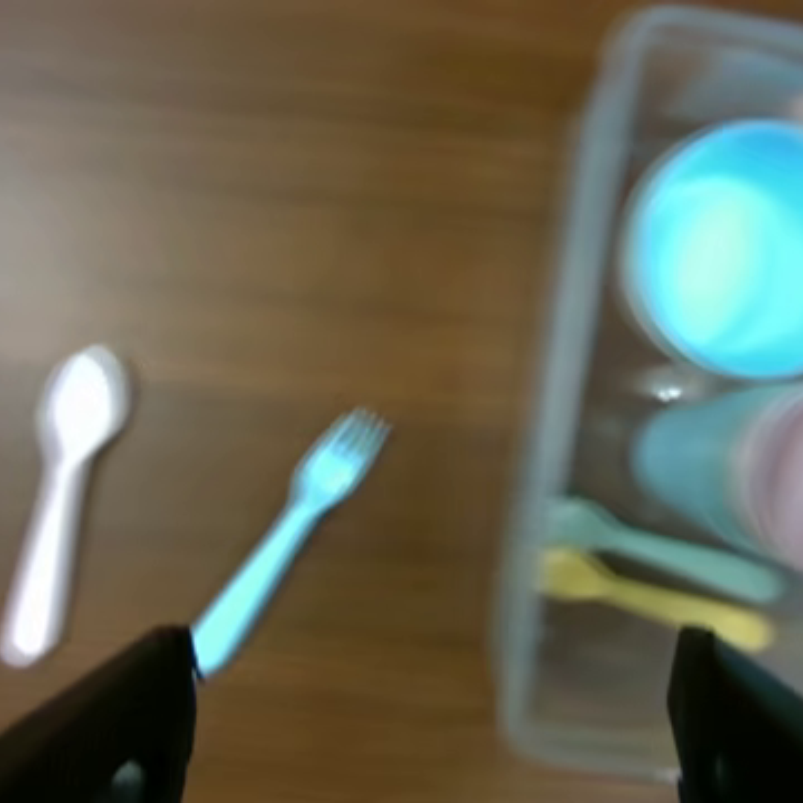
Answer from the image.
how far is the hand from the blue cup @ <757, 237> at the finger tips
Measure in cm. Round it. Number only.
35
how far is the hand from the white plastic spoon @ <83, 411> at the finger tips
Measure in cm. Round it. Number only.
32
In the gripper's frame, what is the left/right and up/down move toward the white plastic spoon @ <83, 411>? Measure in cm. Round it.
left by 18, down by 9
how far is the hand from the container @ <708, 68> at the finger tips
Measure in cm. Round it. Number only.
32
